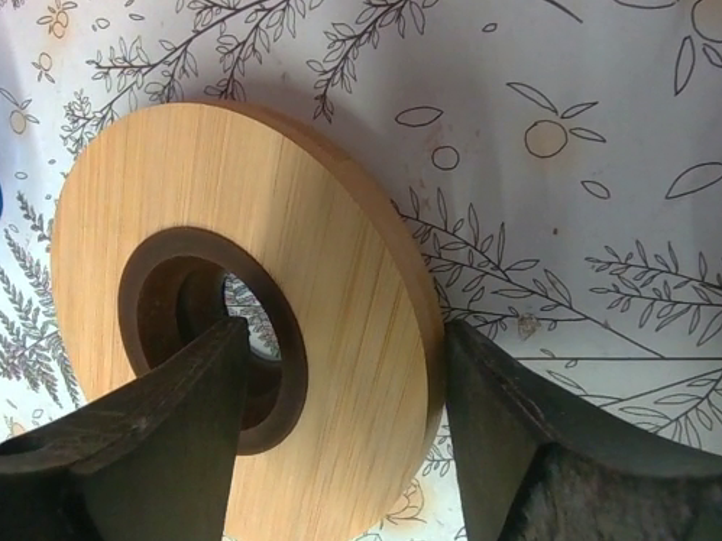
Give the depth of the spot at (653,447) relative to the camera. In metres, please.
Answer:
0.074 m
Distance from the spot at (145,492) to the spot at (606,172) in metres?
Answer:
0.102 m
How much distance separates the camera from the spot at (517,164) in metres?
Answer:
0.134 m
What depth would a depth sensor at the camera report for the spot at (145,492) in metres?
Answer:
0.077 m
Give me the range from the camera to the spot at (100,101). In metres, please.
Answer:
0.189 m
